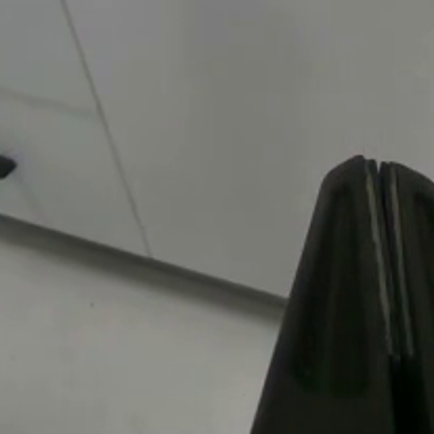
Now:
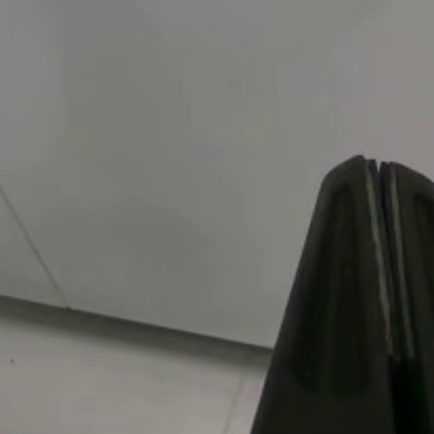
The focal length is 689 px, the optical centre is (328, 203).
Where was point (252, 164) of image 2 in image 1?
[355, 126]
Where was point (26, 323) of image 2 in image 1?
[107, 273]
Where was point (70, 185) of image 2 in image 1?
[176, 135]
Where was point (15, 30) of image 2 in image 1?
out of view
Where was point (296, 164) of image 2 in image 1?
[398, 129]
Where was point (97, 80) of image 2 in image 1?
[221, 33]
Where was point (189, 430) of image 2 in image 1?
[255, 388]
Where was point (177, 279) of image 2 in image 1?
[262, 238]
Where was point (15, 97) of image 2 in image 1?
[141, 45]
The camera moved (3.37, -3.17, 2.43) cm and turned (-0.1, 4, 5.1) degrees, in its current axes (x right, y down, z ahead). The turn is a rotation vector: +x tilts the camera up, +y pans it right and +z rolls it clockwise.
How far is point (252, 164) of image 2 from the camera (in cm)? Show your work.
Match in image 1: (355, 126)
Lens distortion: small
Corrected for the turn = (355, 126) rotated by (0.1, -4, -5.1) degrees = (300, 125)
Shift in x = 300 − 252 = 48 px
Pixels from centre = 300 − 328 = -28 px
Depth = (focal length × move right − pixels from centre × move ahead) / shift = (689 × 3.37 − (-28) × 2.43) / 48 = (2321.93 − (-68.04)) / 48 = 2389.97 / 48 = 49.8 cm
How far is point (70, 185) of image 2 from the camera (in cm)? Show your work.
Match in image 1: (176, 135)
Lens distortion: small
Corrected for the turn = (176, 135) rotated by (0.1, -4, -5.1) degrees = (119, 149)
Shift in x = 119 − 70 = 49 px
Pixels from centre = 119 − 328 = -209 px
Depth = (focal length × move right − pixels from centre × move ahead) / shift = (689 × 3.37 − (-209) × 2.43) / 49 = (2321.93 − (-507.87)) / 49 = 2829.8 / 49 = 57.8 cm
